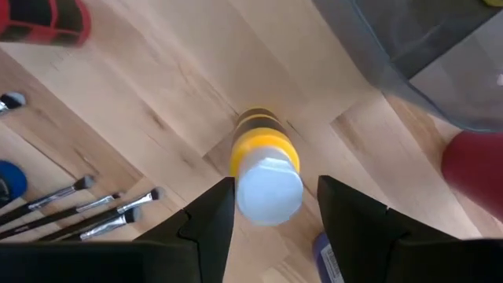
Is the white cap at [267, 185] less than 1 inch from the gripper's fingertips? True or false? True.
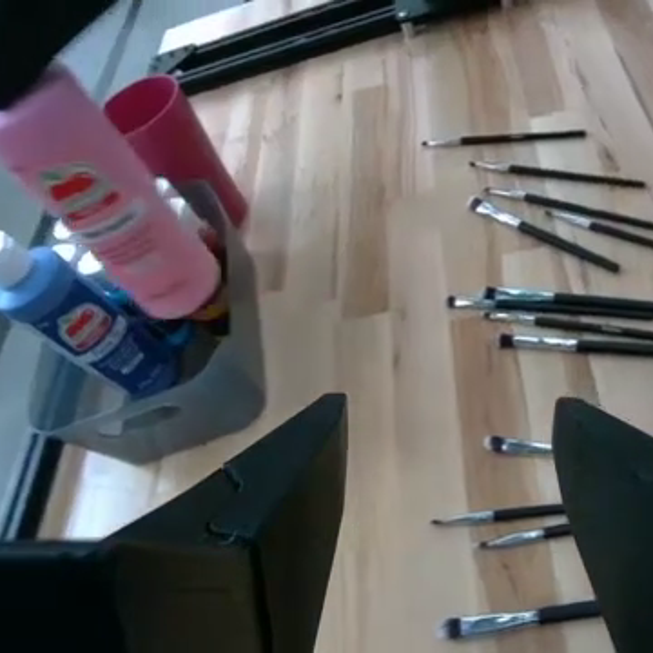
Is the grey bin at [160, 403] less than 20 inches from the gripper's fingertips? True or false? True.
